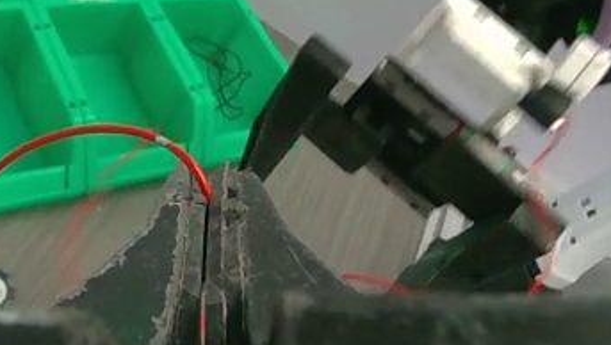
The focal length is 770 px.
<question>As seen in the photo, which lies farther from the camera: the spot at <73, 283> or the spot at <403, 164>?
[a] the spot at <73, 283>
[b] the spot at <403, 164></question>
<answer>a</answer>
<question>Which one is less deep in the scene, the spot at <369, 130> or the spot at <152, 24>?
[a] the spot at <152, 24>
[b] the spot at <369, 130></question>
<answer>b</answer>
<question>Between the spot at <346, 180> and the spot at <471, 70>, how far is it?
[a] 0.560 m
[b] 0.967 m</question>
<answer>a</answer>
